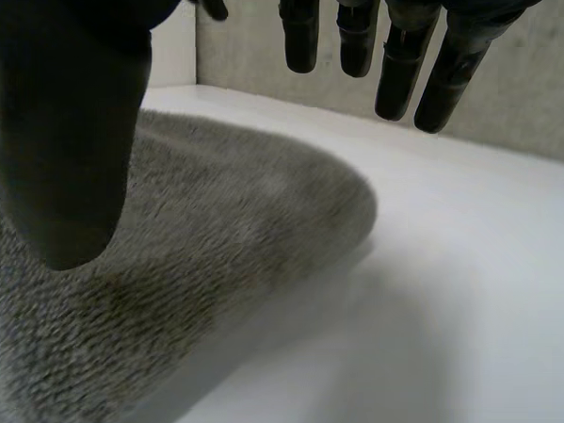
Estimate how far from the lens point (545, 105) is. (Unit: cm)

The depth is 52.7 cm.

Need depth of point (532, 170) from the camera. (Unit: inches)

Around 19.4 in.

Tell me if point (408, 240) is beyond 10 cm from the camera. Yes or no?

yes

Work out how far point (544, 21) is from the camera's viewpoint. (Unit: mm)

Close to 499 mm.

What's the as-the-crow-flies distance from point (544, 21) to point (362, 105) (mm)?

I'd say 291 mm.

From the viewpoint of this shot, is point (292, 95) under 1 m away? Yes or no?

yes

